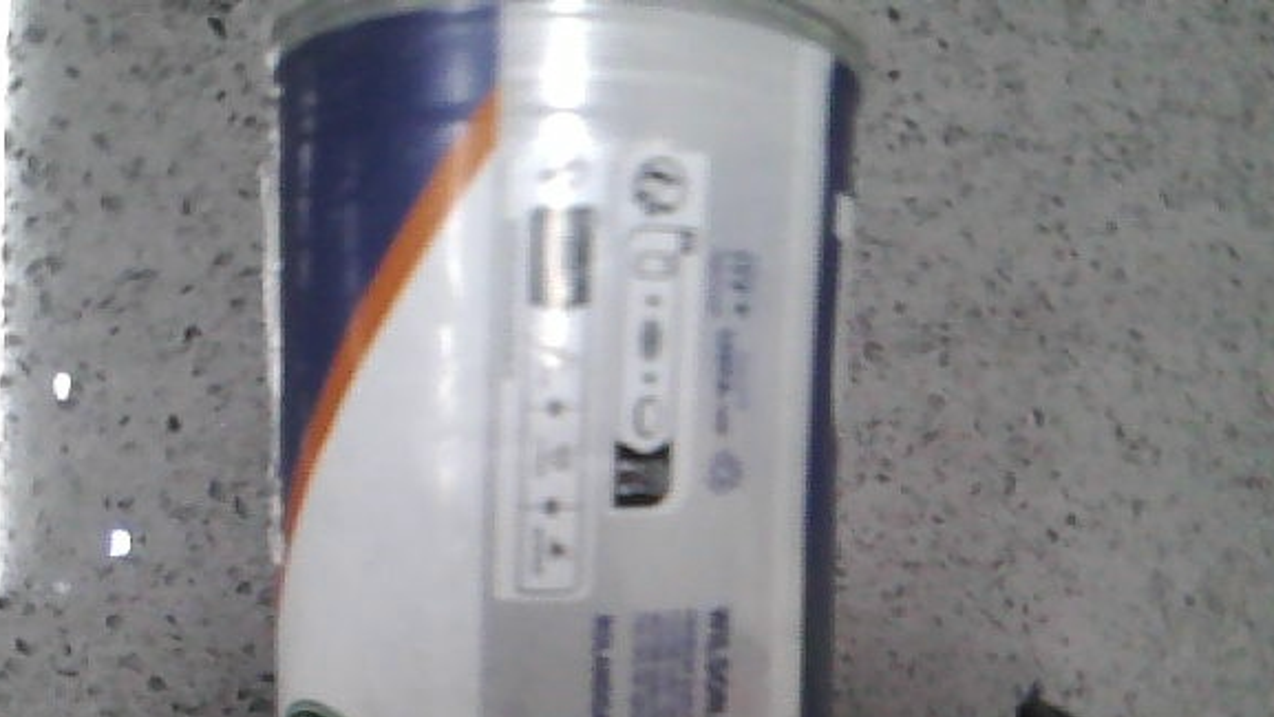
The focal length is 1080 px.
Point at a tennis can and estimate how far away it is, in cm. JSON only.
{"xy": [561, 215], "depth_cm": 8.8}
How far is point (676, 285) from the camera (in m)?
0.092
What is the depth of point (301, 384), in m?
0.096
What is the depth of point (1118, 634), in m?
0.225
